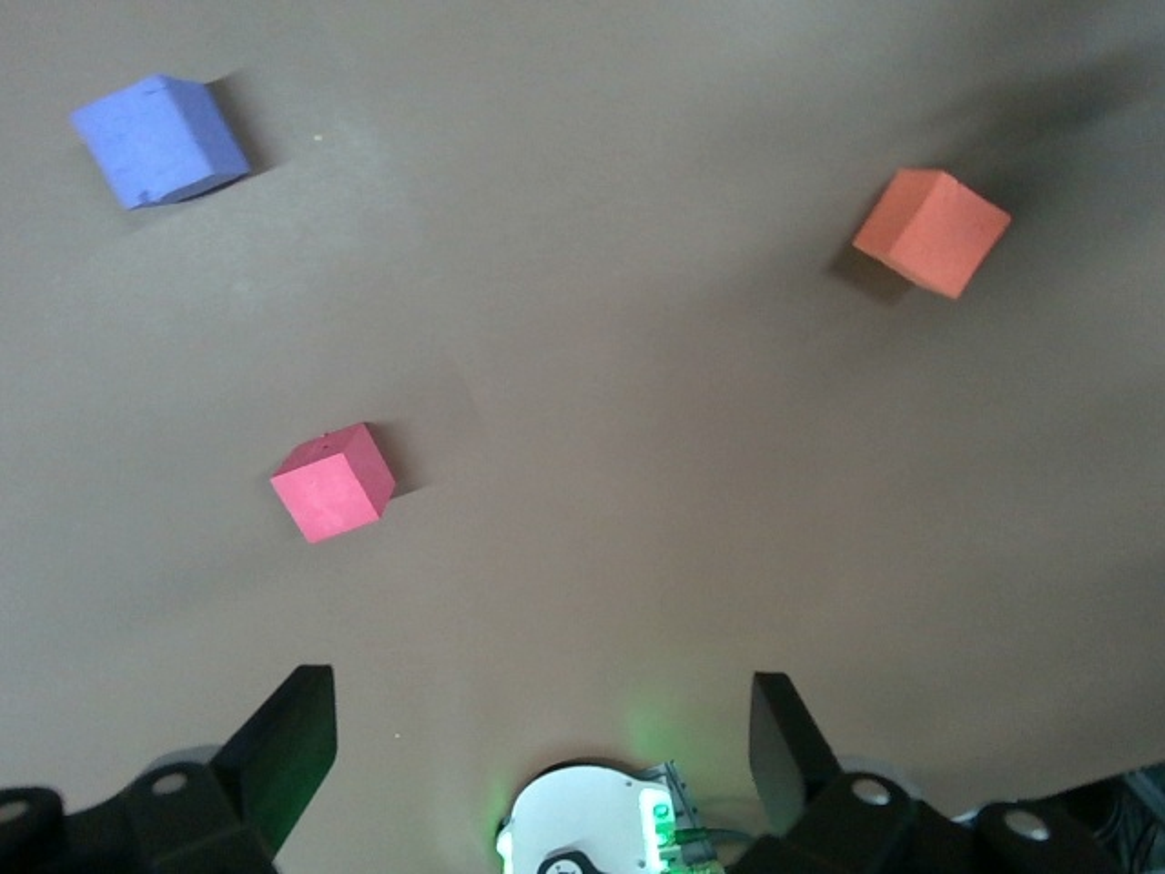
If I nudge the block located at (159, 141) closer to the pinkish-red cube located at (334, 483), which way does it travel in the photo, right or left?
Right.
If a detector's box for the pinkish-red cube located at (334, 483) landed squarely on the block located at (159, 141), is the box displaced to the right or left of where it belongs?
Left.
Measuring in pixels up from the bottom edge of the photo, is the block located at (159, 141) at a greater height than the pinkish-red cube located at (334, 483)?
Yes.
